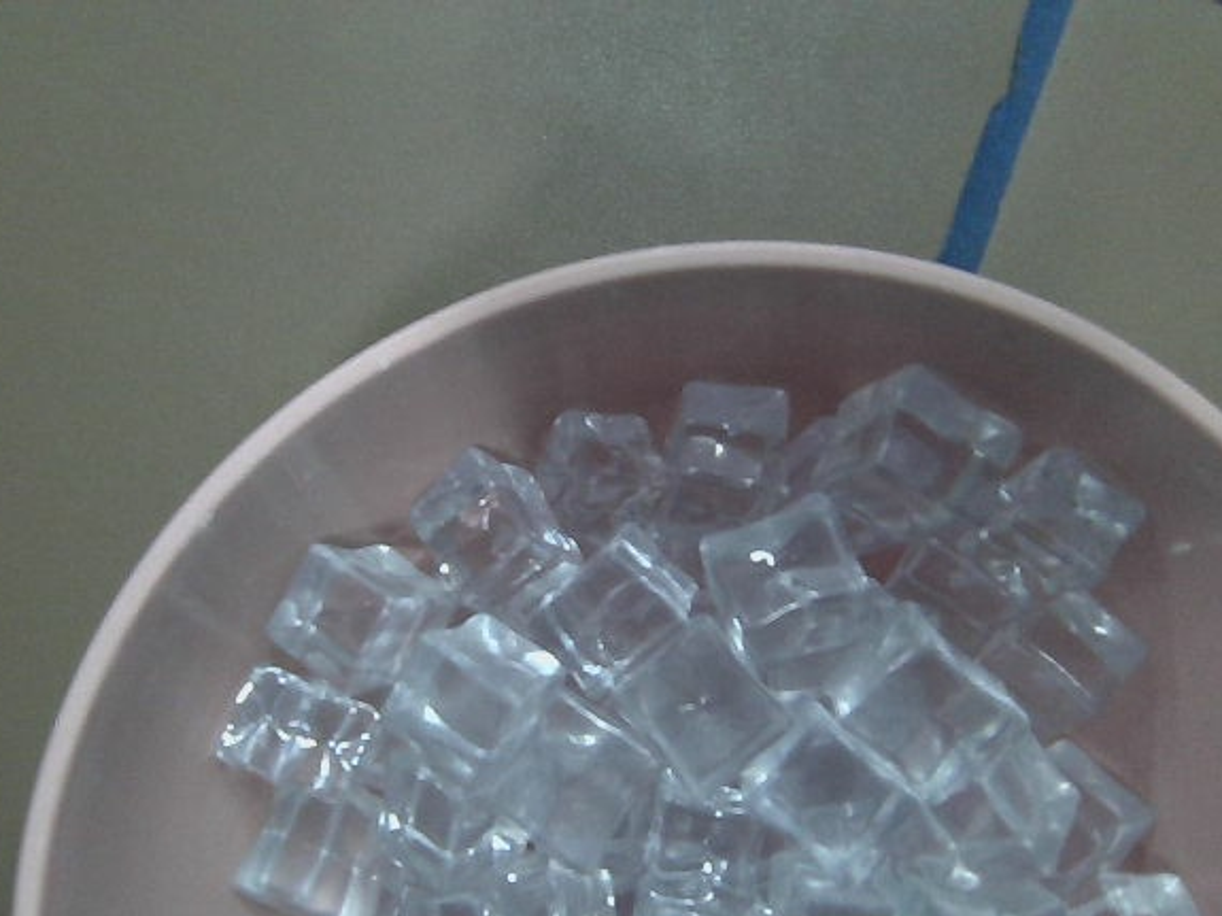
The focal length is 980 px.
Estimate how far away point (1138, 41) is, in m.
0.231
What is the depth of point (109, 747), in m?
0.140
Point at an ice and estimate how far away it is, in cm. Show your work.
Location: (294, 732)
Edge pixels: (233, 708), (363, 761)
Apparent size = √((363 - 233)² + (761 - 708)²) = 140 px
True size ≈ 2.5 cm
Distance = focal length × true size / apparent size = 980 × 2.5 / 140 = 17.5 cm
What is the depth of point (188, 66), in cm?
22.7
